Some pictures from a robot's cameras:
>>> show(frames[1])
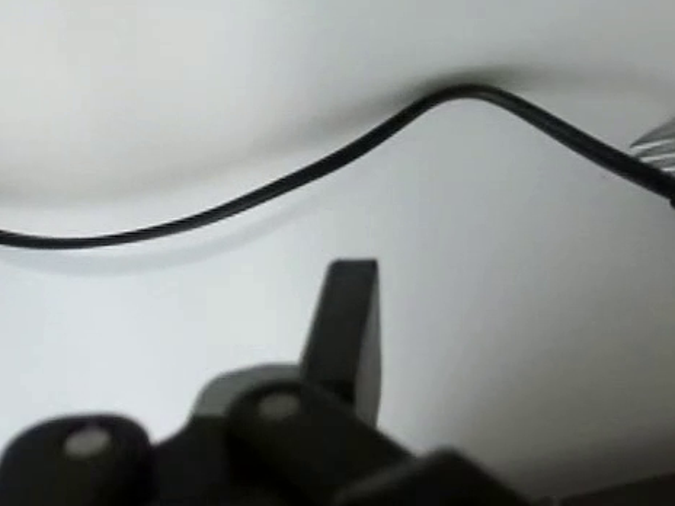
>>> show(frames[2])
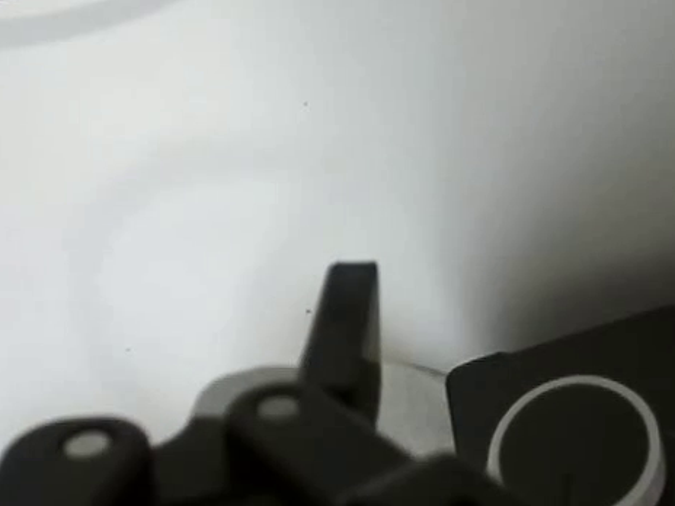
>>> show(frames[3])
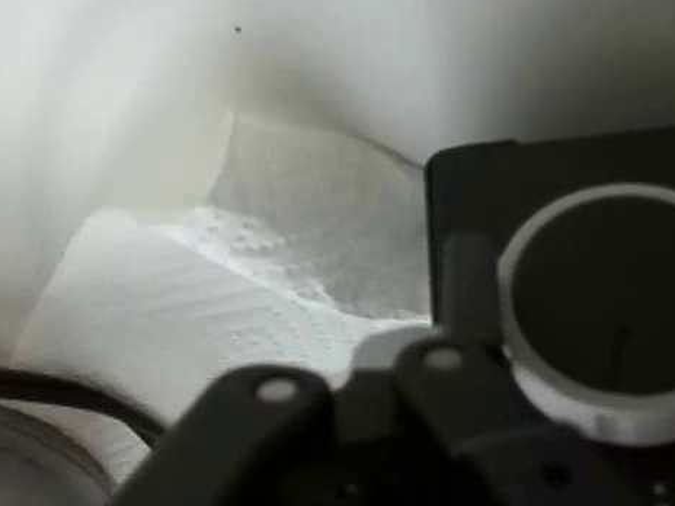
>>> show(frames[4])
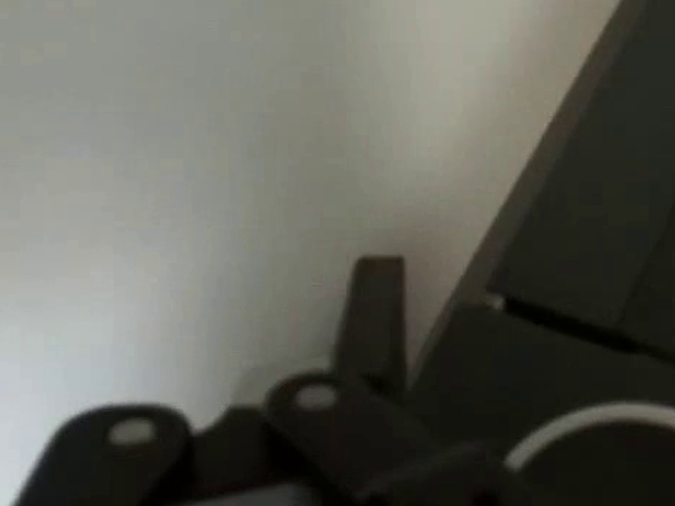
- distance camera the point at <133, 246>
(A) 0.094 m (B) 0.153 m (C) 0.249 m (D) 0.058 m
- (B)
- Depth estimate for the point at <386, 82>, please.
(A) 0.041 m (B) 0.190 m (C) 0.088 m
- (B)
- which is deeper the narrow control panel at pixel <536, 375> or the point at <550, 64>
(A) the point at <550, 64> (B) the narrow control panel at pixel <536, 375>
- (A)
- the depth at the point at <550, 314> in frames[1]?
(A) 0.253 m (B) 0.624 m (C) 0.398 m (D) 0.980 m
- (C)
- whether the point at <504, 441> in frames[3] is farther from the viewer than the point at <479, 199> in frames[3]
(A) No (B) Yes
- (A)
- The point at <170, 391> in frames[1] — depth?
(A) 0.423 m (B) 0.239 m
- (A)
